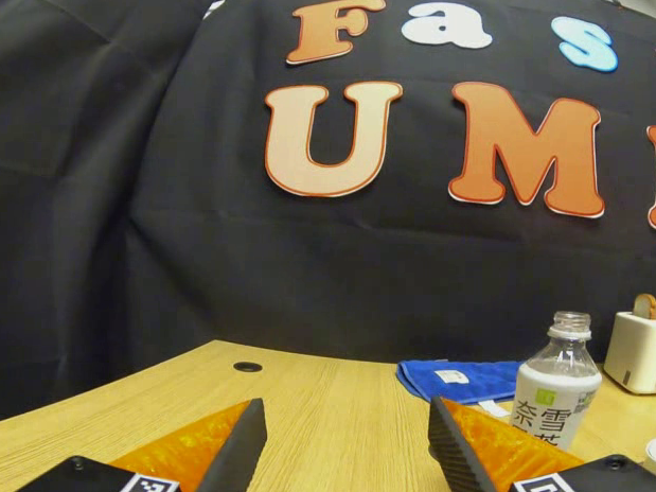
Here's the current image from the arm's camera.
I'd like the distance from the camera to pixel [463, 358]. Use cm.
69.7 cm.
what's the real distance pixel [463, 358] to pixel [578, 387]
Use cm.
60.2 cm.
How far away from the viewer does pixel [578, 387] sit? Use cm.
15.1 cm.
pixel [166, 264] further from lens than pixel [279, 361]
Yes.
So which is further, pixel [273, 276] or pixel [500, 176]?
Pixel [273, 276].
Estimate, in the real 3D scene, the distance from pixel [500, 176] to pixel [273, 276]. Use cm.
58.0 cm.
